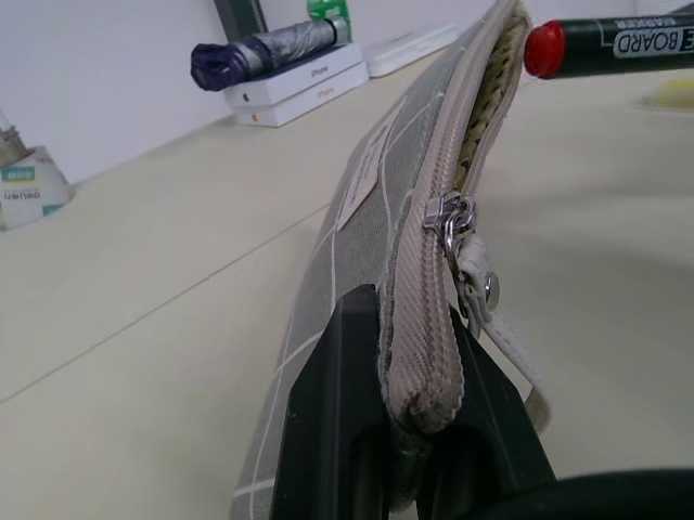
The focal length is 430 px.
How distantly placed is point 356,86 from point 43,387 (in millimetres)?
507

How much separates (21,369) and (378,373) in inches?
10.31

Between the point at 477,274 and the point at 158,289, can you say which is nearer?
the point at 477,274

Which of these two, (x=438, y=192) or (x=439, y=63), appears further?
(x=439, y=63)

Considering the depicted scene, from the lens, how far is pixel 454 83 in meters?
0.107

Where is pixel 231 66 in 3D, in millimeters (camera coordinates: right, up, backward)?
(-134, 231, -501)

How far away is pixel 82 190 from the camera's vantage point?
20.36 inches

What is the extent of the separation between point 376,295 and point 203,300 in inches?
7.91

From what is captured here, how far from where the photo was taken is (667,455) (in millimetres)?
120

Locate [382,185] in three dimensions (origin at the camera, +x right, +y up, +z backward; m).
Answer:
(0.011, 0.023, -0.129)

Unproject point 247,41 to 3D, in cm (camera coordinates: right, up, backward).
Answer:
(-11.8, 26.7, -51.4)

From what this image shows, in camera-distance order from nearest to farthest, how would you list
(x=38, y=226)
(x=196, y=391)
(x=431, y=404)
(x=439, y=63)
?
(x=431, y=404) → (x=439, y=63) → (x=196, y=391) → (x=38, y=226)

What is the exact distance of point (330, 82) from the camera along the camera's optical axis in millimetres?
555

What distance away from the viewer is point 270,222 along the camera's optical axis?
32.0cm

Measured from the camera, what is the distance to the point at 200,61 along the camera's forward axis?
1.601 feet

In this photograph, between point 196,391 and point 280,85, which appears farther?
point 280,85

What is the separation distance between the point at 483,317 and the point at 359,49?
58.5 cm

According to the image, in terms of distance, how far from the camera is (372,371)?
6.4 cm

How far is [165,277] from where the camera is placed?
290 mm

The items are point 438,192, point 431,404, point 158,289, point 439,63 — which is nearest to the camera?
point 431,404

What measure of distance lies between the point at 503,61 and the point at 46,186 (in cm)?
50.3

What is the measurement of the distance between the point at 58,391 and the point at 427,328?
22.7 centimetres

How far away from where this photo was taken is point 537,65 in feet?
0.463
